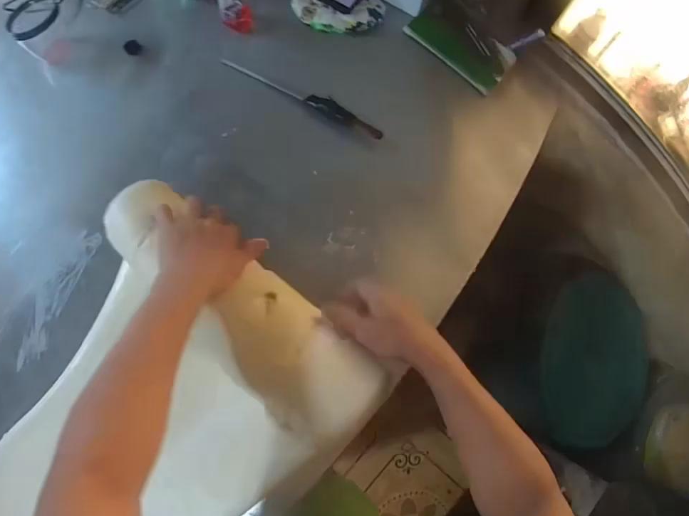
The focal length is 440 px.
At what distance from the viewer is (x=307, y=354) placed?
19.34 inches

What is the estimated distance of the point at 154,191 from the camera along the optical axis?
1.694 ft

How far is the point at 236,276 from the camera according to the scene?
509 millimetres

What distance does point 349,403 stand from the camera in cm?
46.1

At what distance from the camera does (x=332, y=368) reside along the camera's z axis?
1.587ft

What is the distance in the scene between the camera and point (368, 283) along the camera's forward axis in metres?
0.595

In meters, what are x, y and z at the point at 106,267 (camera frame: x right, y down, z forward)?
(-0.343, 0.008, 0.571)

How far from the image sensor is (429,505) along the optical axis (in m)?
1.397

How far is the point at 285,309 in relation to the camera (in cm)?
51.3

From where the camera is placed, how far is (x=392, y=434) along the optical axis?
55.36 inches
